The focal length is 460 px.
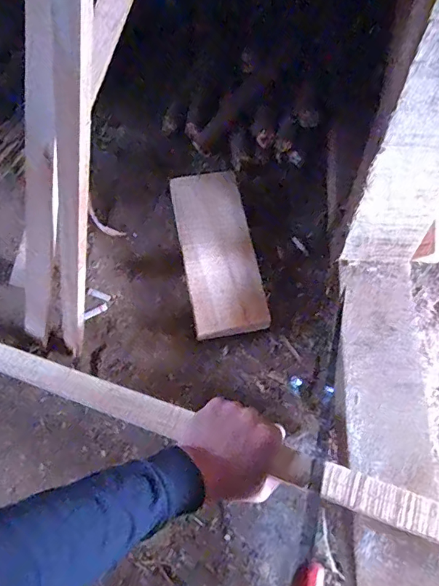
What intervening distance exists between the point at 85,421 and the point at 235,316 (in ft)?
0.769

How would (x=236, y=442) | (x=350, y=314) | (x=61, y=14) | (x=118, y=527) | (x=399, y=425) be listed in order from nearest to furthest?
1. (x=61, y=14)
2. (x=118, y=527)
3. (x=236, y=442)
4. (x=399, y=425)
5. (x=350, y=314)

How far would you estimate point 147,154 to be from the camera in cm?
73.2

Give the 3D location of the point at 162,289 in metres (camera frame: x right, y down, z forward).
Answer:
(-0.081, -0.005, 0.653)

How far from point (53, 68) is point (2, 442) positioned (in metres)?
0.448

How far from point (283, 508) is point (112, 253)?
1.350ft

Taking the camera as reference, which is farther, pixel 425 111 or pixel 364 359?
pixel 364 359

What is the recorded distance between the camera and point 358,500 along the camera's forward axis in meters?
0.428

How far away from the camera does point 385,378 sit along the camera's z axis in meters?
0.511

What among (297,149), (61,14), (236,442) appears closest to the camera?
(61,14)

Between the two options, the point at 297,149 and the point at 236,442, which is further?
the point at 297,149

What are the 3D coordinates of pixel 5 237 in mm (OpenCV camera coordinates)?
(-313, -81, 668)

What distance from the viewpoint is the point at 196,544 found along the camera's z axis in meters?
0.518

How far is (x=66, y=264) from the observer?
497 mm

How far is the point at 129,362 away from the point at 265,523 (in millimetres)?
257

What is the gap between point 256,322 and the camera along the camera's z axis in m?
0.607

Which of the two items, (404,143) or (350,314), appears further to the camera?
(350,314)

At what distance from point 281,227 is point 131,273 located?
24.0 cm

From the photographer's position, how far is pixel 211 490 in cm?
42.4

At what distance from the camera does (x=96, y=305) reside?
2.083 feet

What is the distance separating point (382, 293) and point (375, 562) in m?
0.289

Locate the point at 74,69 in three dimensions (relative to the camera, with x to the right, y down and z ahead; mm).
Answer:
(-100, -155, 316)

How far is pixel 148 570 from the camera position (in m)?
0.502
